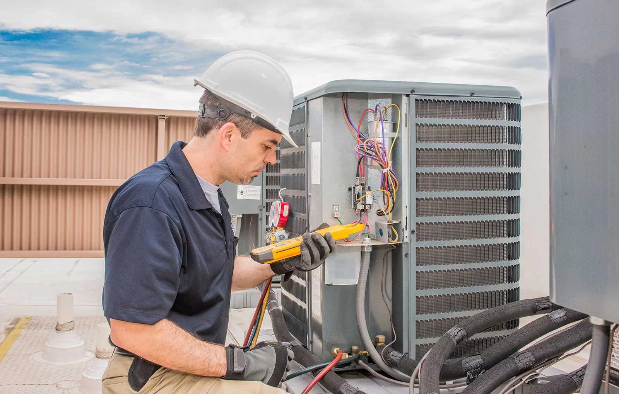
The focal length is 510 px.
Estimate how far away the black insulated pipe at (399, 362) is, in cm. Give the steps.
Endpoints: (375, 347), (414, 369)
Physical size ~ 20.4 cm
Apparent size = sqrt((414 - 375)**2 + (369 - 347)**2) = 45 px
Depth = focal length * physical size / apparent size = 510 * 20.4 / 45 = 231.2 cm
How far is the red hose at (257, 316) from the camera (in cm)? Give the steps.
Endpoints: (269, 279), (248, 347)
Physical size ~ 32.2 cm
Apparent size = sqrt((269 - 248)**2 + (347 - 279)**2) = 71 px
Depth = focal length * physical size / apparent size = 510 * 32.2 / 71 = 231.3 cm
